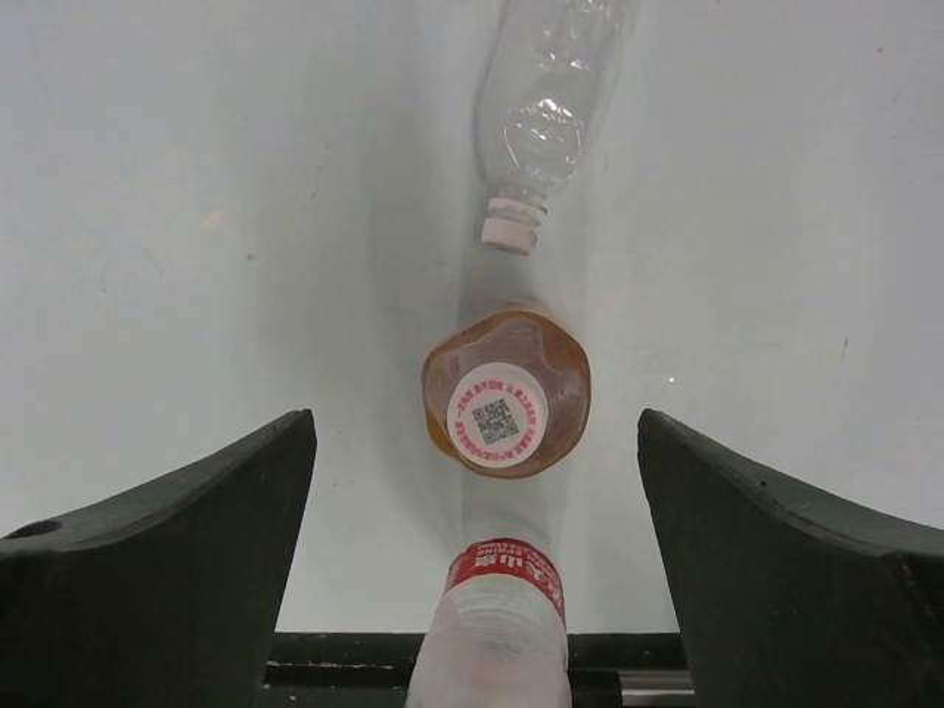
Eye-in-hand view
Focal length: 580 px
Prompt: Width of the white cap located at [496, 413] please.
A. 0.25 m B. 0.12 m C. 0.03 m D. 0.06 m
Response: C.

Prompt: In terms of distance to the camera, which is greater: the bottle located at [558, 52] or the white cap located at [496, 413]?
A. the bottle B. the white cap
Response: A.

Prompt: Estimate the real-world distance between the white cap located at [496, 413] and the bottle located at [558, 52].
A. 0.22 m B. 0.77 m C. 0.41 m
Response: A.

